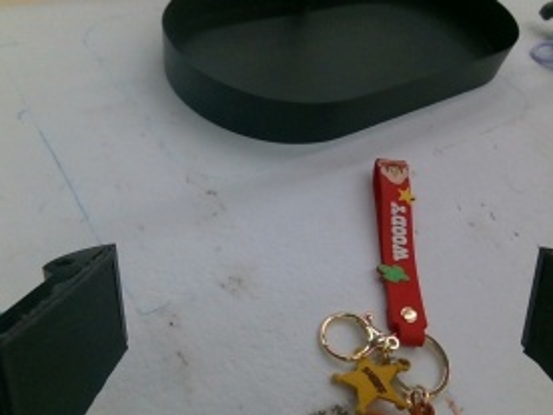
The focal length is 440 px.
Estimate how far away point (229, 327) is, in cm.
18.6
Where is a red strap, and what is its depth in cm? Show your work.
Position in the image: (393, 195)
Endpoints: (381, 254), (413, 251)
Span in the image = sqrt((413 - 381)^2 + (254 - 251)^2) = 32 px
Physical span: about 1.7 cm
Depth = focal length * physical span / span in the image = 440 * 1.7 / 32 = 23.4 cm
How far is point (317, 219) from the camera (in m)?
0.231
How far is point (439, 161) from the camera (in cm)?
27.7
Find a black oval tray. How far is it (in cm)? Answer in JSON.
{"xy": [297, 71], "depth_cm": 30.8}
